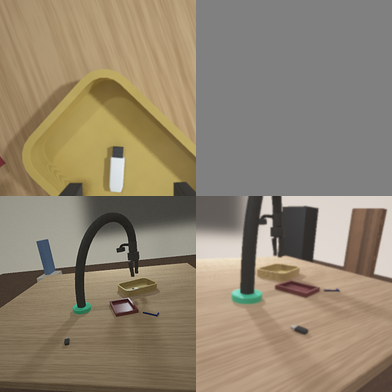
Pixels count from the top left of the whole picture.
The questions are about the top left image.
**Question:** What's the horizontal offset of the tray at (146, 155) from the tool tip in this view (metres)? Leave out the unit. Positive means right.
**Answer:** +0.023

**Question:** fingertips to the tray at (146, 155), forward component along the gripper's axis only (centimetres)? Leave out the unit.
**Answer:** 7.9

